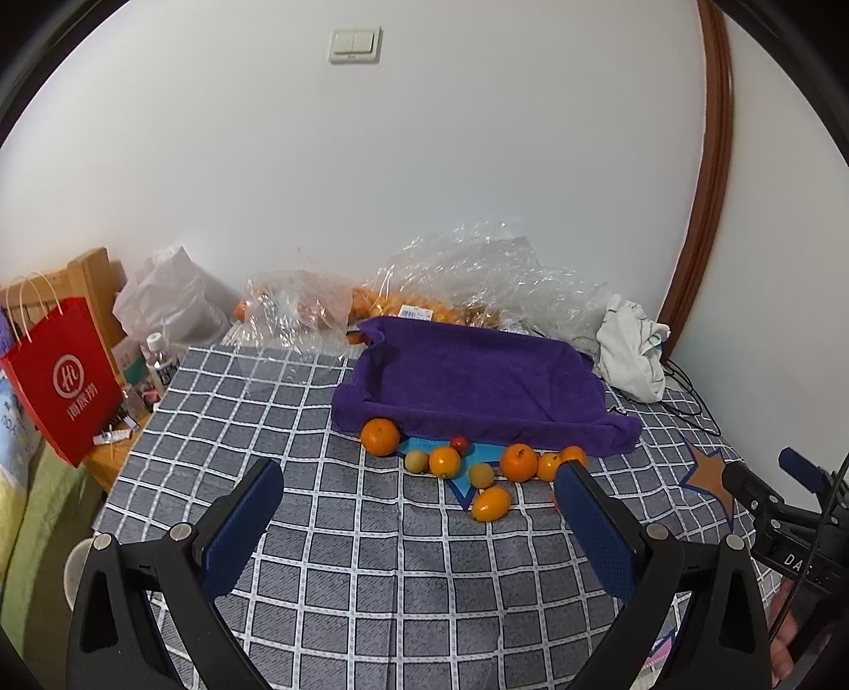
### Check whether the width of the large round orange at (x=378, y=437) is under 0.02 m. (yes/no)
No.

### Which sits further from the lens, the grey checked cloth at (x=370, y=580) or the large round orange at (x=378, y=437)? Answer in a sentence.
Between the large round orange at (x=378, y=437) and the grey checked cloth at (x=370, y=580), the one lying at greater depth is the large round orange.

